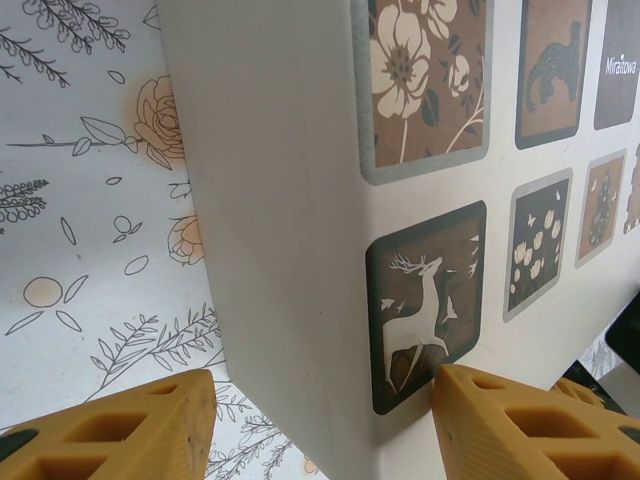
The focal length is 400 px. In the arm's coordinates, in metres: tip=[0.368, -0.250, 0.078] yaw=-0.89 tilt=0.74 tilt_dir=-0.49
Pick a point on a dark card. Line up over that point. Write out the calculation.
Dark card: at (425, 267)
Going straight down, the gripper lands at: (323, 386)
Gap right in the picture ≈ 0.012 m
Gap up in the picture ≈ 0.031 m
Picture right, in the arm's axes = (cos(yaw), sin(yaw)) = (cos(-0.89), sin(-0.89)) = (0.629, -0.777)
Picture up, in the arm's axes = (-sin(yaw), cos(yaw)) = (0.777, 0.629)
Move = gap right · picture right + gap up · picture up = 0.012 · (0.629, -0.777) + 0.031 · (0.777, 0.629) = (0.032, 0.010) m
New position = tip + move = (0.368, -0.250) + (0.032, 0.010) = (0.400, -0.240) m
Length of the move = √(0.032² + 0.010²) = 0.034 m
Lined up before the move (within 0.02 m)? 0.034 ≥ 0.02, so no
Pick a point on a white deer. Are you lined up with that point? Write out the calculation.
White deer: at (403, 332)
Going straight down, the gripper lands at: (323, 386)
Gap right in the picture ≈ 0.007 m
Gap up in the picture ≈ 0.018 m
Picture right, in the arm's axes = (cos(yaw), sin(yaw)) = (cos(-0.89), sin(-0.89)) = (0.629, -0.777)
Picture up, in the arm's axes = (-sin(yaw), cos(yaw)) = (0.777, 0.629)
Move = gap right · picture right + gap up · picture up = 0.007 · (0.629, -0.777) + 0.018 · (0.777, 0.629) = (0.018, 0.006) m
New position = tip + move = (0.368, -0.250) + (0.018, 0.006) = (0.386, -0.244) m
Length of the move = √(0.018² + 0.006²) = 0.019 m
Lined up (within 0.02 m)? 0.019 < 0.02, so yes
